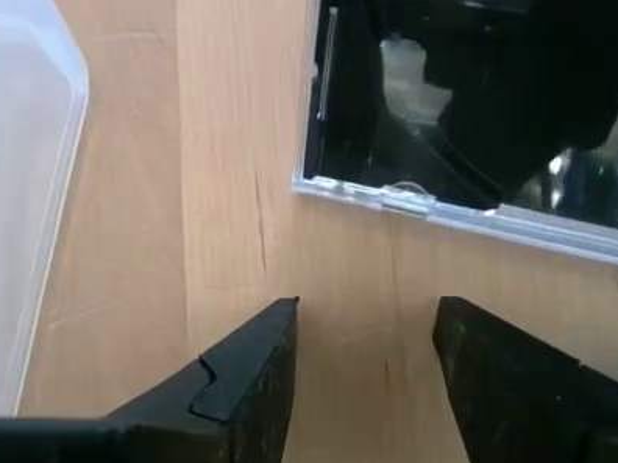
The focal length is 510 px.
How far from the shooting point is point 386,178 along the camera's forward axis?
0.105 m

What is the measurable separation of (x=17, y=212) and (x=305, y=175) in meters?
0.063

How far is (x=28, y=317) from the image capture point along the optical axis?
0.349 ft

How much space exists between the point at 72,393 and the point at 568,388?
0.094 meters

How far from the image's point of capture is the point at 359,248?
0.104 m

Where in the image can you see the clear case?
(539, 103)

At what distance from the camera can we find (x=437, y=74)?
106 mm

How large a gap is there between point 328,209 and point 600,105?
2.31 inches

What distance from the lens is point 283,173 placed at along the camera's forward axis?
10.7cm

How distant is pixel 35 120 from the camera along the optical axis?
112 millimetres

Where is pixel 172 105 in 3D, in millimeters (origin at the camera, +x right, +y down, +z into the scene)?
(-30, -28, 111)

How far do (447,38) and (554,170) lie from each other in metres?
0.035

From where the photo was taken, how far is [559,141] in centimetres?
10.2

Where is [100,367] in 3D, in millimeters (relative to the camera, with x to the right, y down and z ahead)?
(-44, 28, 105)

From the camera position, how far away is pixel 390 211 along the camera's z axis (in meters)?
0.104
